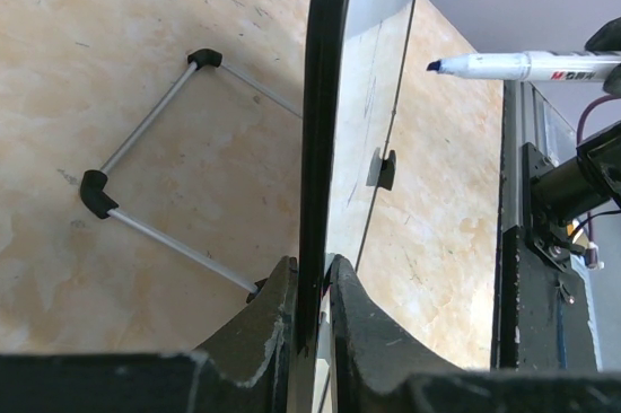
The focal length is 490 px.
How far apart are the fingertips and the white marker near (x=536, y=64) (mm)? Answer in a sentence. Distance from the claw tips to the white marker near (x=536, y=64) is estimated at 97 mm.
